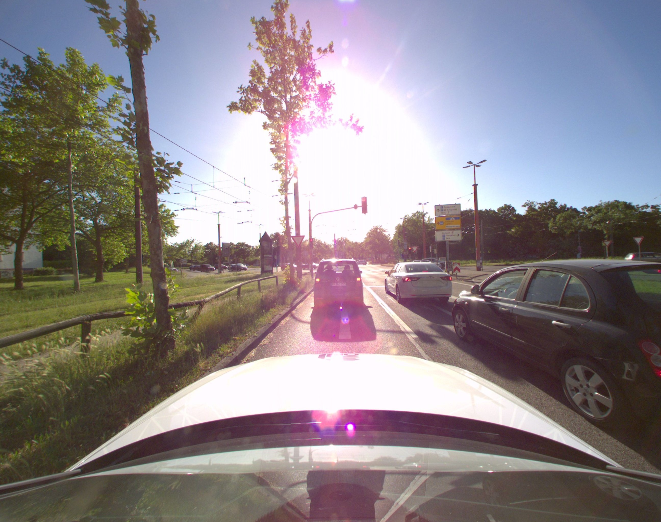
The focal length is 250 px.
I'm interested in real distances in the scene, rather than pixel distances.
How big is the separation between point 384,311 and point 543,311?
184 inches

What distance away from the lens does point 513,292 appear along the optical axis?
369cm

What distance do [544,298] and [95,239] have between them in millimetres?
43268

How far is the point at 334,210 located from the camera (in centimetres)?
1781

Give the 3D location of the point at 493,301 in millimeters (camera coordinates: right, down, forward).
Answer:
(2448, 638, 3835)

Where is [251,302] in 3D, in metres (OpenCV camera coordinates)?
(-2.60, 1.32, 7.68)

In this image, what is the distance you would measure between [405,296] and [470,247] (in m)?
66.3

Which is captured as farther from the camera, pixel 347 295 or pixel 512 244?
pixel 512 244

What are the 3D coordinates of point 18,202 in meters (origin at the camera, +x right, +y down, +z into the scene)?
(-29.26, -5.19, 22.86)

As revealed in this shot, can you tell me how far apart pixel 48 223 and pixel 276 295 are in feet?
97.9

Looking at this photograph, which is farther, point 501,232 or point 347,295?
point 501,232

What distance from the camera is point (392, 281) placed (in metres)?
9.85

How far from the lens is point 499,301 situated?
3.69m

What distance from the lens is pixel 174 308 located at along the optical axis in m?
3.76

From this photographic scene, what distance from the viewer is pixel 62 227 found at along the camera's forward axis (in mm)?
26652

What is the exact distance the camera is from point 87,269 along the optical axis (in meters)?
34.7

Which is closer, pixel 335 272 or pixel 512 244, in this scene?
pixel 335 272

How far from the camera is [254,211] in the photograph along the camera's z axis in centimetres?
2240

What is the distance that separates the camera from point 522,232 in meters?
62.0

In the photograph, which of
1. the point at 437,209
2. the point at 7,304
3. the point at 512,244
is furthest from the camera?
the point at 512,244

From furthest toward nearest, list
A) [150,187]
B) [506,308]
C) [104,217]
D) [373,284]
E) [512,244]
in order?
[512,244]
[104,217]
[373,284]
[150,187]
[506,308]

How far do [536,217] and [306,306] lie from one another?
2894 inches

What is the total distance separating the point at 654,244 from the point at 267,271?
76.7 m
